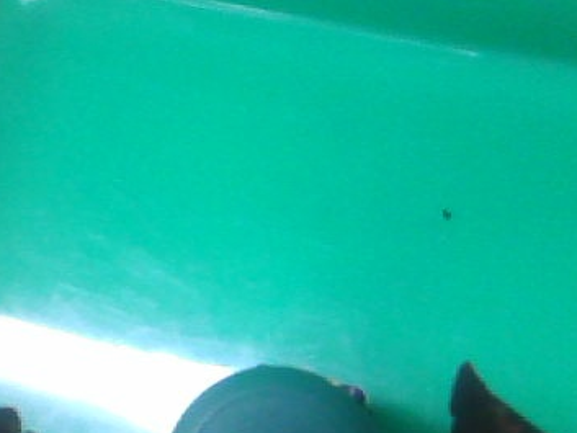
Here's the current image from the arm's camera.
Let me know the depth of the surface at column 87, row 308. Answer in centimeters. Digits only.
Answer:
21.6
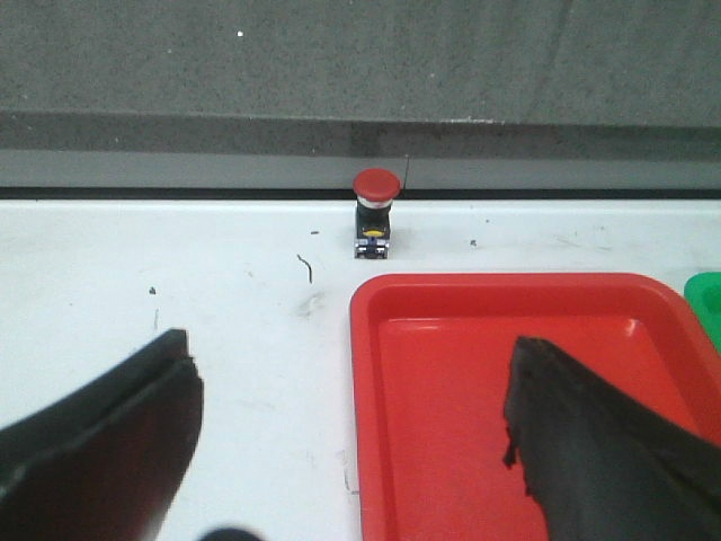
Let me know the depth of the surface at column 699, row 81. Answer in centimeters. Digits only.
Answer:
55.9
